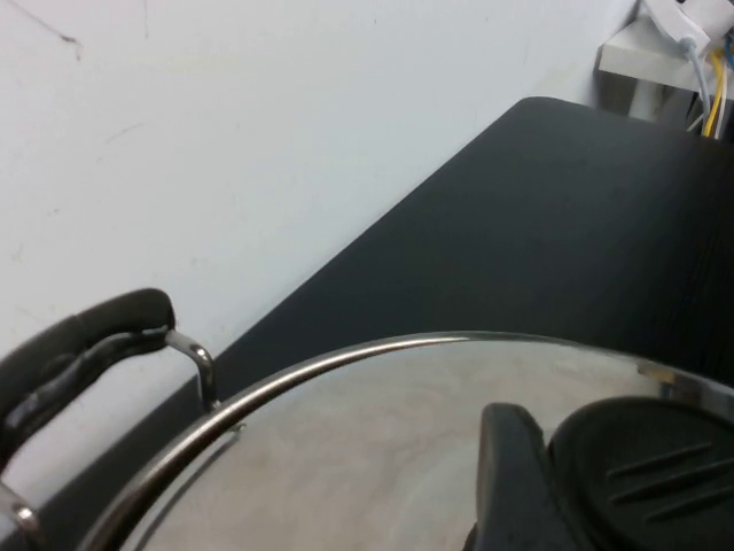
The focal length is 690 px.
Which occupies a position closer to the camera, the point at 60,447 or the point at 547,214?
the point at 60,447

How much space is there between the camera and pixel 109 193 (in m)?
0.293

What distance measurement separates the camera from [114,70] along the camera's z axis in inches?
10.77

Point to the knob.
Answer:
(642, 471)

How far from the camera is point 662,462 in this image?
11.6cm

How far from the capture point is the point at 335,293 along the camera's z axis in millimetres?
440

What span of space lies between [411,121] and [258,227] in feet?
0.547

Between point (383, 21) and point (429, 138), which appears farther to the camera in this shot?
point (429, 138)

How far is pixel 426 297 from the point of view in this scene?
435mm

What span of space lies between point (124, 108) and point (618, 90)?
29.81 inches

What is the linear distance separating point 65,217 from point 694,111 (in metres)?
0.792

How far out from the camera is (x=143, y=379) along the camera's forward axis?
359mm

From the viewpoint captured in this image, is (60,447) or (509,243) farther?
(509,243)

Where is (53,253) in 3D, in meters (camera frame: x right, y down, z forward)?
(-0.124, -0.013, 0.279)

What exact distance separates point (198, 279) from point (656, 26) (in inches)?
28.87

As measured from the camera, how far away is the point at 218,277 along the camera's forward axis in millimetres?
375

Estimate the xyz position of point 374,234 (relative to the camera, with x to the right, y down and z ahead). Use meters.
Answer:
(0.009, -0.036, 0.493)

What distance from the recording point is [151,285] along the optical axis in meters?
0.334
